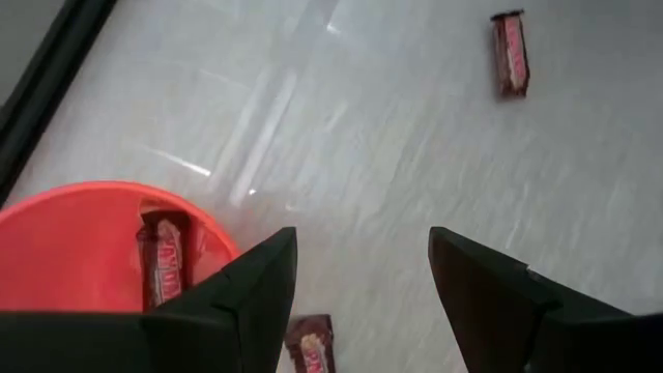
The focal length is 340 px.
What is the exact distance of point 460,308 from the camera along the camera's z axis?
3.42 inches

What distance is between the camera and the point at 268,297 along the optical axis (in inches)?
2.93

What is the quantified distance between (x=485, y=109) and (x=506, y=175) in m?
0.071

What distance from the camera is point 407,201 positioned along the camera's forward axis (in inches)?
12.62

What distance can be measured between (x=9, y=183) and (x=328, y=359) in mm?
289

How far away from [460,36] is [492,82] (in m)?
0.057

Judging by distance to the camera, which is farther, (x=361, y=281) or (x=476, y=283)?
(x=361, y=281)

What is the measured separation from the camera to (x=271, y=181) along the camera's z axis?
0.977ft

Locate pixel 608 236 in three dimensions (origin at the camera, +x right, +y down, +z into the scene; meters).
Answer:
(0.298, 0.051, 0.361)

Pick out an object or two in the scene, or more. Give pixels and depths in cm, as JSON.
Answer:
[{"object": "dark brown bar", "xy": [162, 258], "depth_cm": 25.8}, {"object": "orange bucket", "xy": [71, 244], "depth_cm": 21.7}]

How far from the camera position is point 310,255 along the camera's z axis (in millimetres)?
301

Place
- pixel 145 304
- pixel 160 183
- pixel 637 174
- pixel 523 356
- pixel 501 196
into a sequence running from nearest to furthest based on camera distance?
1. pixel 523 356
2. pixel 145 304
3. pixel 160 183
4. pixel 501 196
5. pixel 637 174

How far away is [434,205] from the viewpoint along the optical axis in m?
0.326

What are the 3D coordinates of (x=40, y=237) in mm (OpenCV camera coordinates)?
(-166, 27, 187)

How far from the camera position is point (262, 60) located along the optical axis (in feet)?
0.986

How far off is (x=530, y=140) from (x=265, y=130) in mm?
272

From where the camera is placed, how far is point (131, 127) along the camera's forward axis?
0.278 meters

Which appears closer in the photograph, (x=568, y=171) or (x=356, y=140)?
(x=356, y=140)
